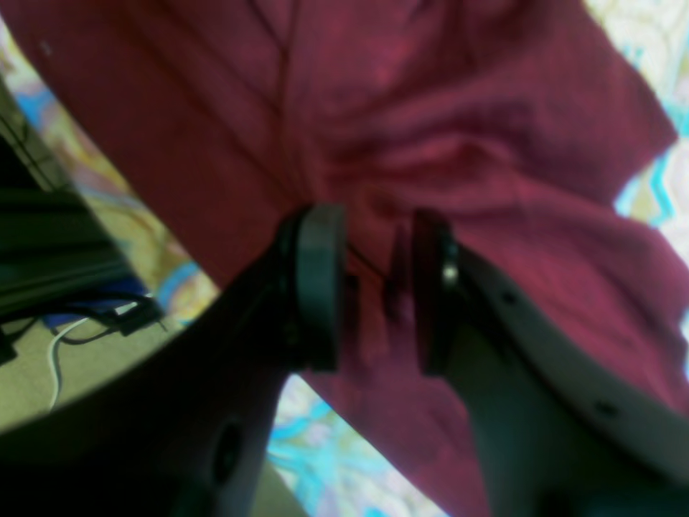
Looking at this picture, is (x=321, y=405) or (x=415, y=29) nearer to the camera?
(x=415, y=29)

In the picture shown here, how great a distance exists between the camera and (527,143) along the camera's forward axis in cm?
13.4

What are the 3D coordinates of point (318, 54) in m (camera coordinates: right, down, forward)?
(-0.009, -0.072, 0.140)

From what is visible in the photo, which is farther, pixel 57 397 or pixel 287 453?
pixel 57 397

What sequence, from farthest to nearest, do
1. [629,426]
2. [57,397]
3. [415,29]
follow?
[57,397] → [415,29] → [629,426]

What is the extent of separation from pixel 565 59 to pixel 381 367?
137 mm

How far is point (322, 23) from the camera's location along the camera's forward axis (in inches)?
5.51

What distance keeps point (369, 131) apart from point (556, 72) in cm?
7.4

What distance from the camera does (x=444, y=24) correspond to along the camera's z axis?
13.4cm

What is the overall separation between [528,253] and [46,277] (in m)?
0.265

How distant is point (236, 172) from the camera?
5.79 inches

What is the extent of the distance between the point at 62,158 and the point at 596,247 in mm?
196

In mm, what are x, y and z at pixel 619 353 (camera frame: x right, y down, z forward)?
(104, 36, 141)

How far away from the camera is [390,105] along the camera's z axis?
0.132m

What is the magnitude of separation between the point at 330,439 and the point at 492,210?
4.44 inches

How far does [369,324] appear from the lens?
151 millimetres

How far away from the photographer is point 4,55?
0.145 m

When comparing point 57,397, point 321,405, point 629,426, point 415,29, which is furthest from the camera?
point 57,397

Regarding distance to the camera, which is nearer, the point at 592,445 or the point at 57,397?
the point at 592,445

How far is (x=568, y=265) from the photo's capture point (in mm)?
139

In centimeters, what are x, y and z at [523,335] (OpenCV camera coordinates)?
(3.2, 1.4, 6.8)

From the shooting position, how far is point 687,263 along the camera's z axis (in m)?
0.154

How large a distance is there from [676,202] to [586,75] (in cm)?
6.5
